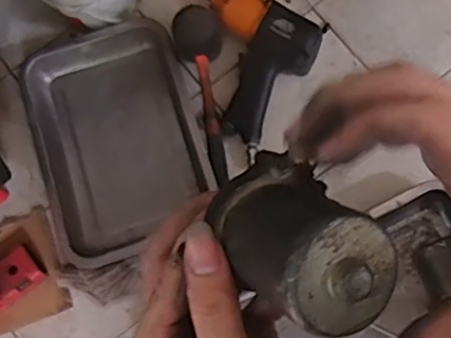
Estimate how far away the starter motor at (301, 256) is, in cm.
26.1
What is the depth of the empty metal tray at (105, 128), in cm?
85.7
